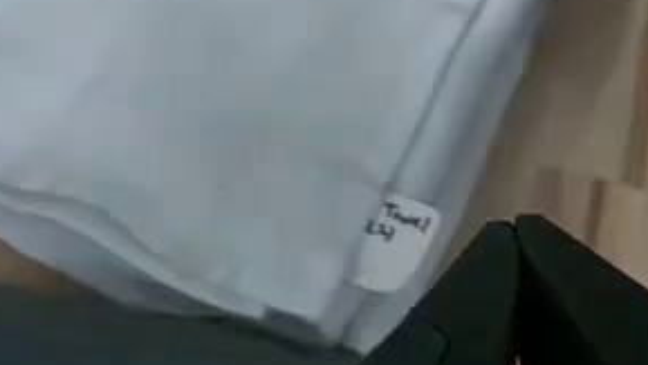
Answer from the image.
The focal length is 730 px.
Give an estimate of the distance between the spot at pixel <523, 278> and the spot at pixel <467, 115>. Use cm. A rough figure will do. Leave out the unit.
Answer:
19
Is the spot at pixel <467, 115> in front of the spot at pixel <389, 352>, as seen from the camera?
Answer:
Nope.
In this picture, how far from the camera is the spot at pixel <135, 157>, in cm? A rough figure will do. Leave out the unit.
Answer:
27
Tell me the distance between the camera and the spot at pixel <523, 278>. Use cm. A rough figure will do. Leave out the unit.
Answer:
8
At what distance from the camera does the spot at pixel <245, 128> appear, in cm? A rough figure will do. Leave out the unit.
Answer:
27
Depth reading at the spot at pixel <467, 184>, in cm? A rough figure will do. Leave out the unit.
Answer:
27
